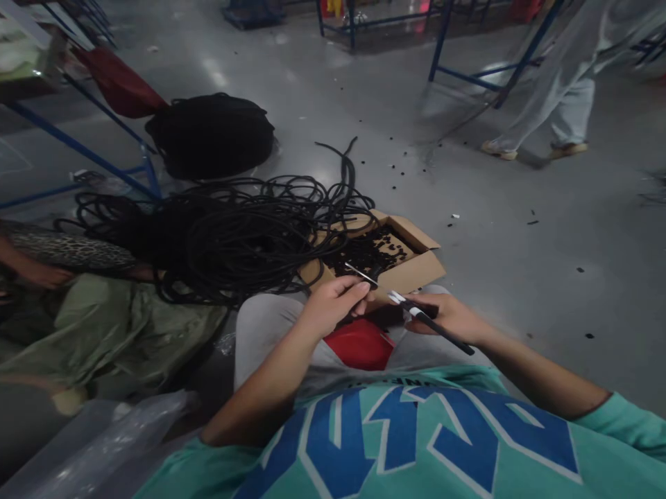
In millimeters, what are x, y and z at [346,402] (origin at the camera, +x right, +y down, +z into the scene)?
(12, 179, 190)

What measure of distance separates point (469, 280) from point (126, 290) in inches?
56.09

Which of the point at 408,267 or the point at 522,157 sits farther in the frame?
the point at 522,157

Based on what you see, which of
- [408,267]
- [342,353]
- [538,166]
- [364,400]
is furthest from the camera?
[538,166]

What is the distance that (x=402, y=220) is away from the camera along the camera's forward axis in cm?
106.8

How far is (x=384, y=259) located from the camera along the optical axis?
40.65 inches

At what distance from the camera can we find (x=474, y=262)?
3.403ft

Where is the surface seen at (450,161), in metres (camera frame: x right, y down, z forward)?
(0.774, -0.762, 1.377)

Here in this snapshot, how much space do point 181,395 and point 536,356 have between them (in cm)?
50.5

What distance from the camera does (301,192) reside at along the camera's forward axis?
54.12 inches

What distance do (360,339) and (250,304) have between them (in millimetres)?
258

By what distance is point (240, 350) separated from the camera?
420mm

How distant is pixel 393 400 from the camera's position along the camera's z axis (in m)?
0.187

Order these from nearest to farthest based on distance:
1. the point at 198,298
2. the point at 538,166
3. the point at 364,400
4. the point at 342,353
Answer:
the point at 364,400 → the point at 342,353 → the point at 198,298 → the point at 538,166

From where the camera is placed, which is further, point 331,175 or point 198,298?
point 331,175

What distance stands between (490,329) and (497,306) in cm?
92.4

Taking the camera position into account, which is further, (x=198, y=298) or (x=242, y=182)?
(x=242, y=182)

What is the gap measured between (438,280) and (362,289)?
2.790 feet

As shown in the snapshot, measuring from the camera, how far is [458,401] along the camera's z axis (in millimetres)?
176

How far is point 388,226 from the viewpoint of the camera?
44.01 inches

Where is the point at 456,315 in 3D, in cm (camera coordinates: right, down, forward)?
(14.4, 10.3, 24.1)

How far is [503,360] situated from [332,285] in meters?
0.221

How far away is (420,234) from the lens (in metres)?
1.025
